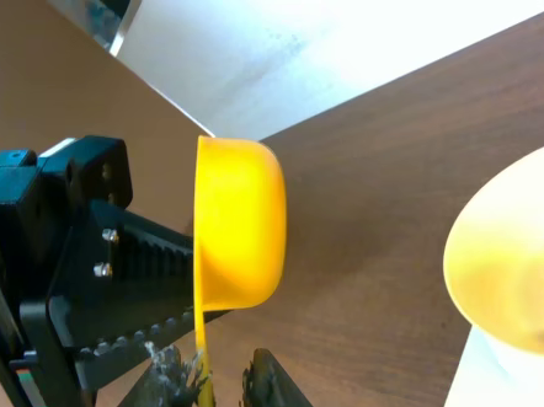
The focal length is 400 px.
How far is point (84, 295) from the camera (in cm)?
13.1
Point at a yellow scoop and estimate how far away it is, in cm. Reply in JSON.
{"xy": [240, 188], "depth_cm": 12.3}
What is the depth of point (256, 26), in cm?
63.4
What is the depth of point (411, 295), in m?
0.33
